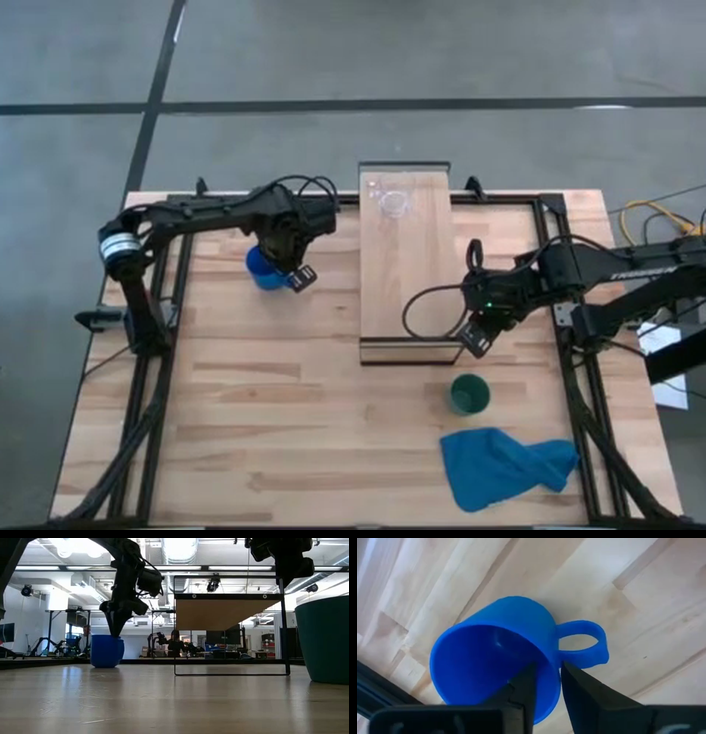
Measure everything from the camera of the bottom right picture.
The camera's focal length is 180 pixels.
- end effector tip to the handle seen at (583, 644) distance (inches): 3.4
